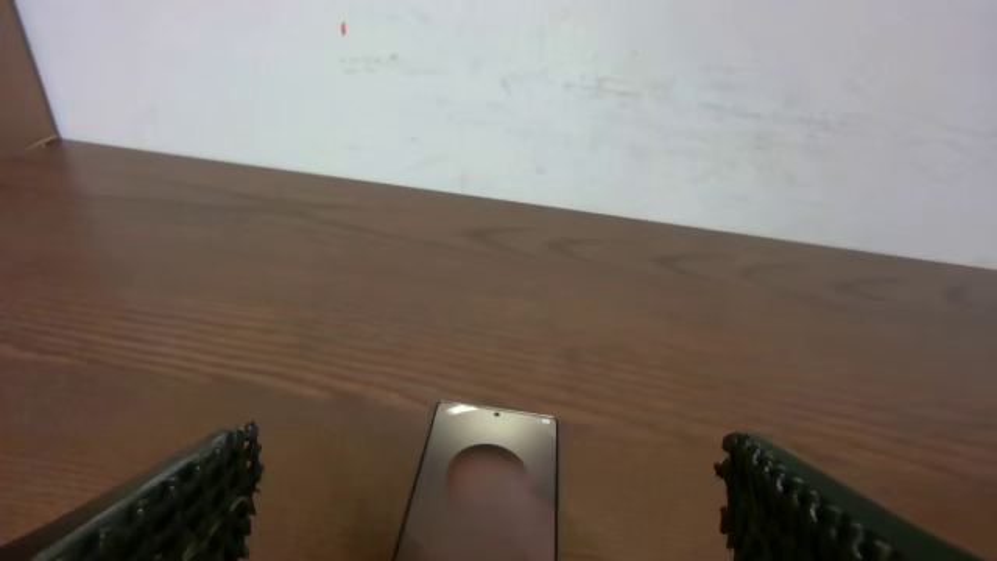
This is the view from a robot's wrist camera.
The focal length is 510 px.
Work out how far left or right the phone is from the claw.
Left: 0.9 cm.
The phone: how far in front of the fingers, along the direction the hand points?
12.0 cm.
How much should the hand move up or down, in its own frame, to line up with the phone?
Down: 15.2 cm.
